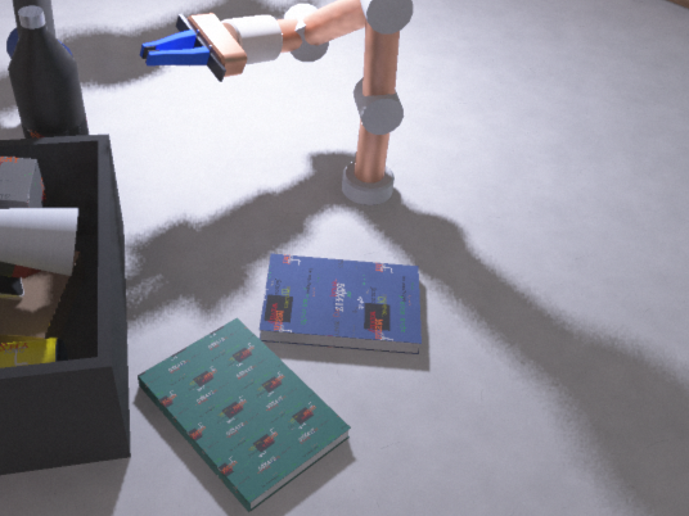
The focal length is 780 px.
[request] Tell me the distance from the viewpoint to the cup at (32, 238). [millimeters]
[reply] The depth of the cup at (32, 238) is 864 millimeters.
[request] 450 millimeters — is the book at (342, 304) closer than that to the camera?
[reply] no
[request] Can you tell how far the spot at pixel (265, 344) is from the camera (millimeters)?
[reply] The distance from the camera to the spot at pixel (265, 344) is 1026 millimeters.
[request] What distance separates the spot at pixel (215, 345) from the camera (millimeters)?
[reply] The camera depth at the spot at pixel (215, 345) is 991 millimeters.
[request] Quick sanity check: the spot at pixel (203, 393) more than 710 millimeters out from the camera?
[reply] yes
[request] Does the spot at pixel (388, 93) lie farther from the camera than the spot at pixel (280, 389)?
[reply] yes
[request] What's the distance to the spot at pixel (46, 200) from the camera position (millimeters)?
[reply] The spot at pixel (46, 200) lies at roughly 1086 millimeters from the camera.
